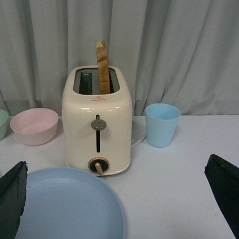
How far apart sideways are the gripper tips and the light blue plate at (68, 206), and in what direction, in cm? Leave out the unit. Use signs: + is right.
-4.6
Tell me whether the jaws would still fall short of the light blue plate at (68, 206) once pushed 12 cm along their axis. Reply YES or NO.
YES
